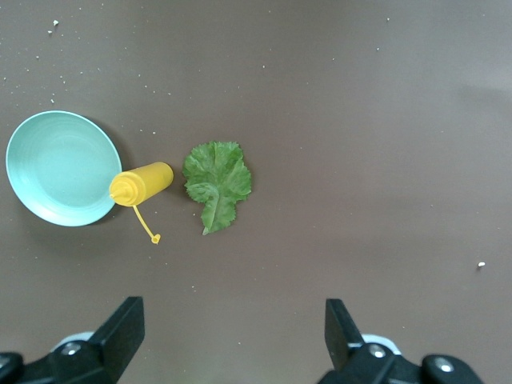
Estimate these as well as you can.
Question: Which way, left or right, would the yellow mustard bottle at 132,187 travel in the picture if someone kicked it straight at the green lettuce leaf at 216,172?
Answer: right

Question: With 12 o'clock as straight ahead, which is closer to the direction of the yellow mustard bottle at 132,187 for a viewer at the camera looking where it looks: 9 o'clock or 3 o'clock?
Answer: 9 o'clock

